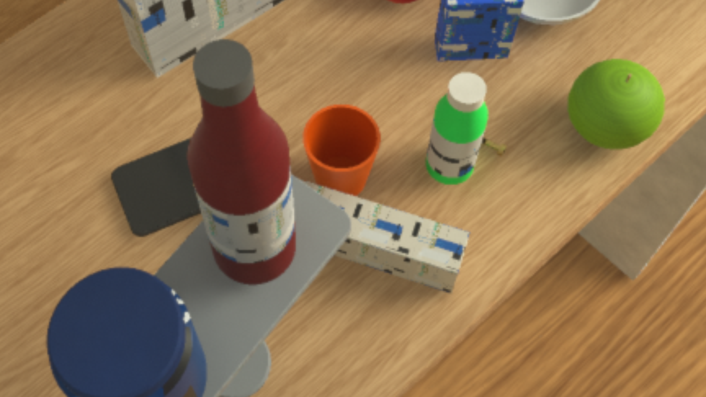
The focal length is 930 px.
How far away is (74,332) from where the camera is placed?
0.534 meters

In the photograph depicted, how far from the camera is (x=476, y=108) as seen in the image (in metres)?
0.768

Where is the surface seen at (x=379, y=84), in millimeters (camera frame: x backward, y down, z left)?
(-918, -112, -26)

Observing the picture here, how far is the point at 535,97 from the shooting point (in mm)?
915

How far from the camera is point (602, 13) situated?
3.150 ft

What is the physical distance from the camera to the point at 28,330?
2.624 ft

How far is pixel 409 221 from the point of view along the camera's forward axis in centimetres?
80.2

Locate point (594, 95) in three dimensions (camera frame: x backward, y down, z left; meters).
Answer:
(-0.838, -0.091, -0.210)

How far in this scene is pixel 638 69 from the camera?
0.845 m

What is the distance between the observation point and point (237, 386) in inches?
30.61

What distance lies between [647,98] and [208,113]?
0.484m
